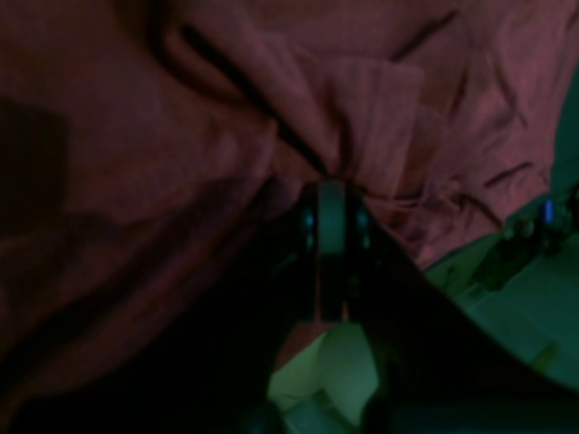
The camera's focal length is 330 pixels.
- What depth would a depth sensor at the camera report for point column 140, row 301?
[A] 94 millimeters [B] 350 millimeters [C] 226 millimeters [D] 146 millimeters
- D
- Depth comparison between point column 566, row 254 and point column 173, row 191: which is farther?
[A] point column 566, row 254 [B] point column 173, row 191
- A
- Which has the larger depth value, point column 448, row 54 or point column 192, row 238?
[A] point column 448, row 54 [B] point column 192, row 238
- A
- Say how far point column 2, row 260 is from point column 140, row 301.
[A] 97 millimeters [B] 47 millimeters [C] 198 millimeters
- B
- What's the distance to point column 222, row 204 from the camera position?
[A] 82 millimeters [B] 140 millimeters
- B
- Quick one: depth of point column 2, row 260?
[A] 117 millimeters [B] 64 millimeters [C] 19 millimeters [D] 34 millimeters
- A
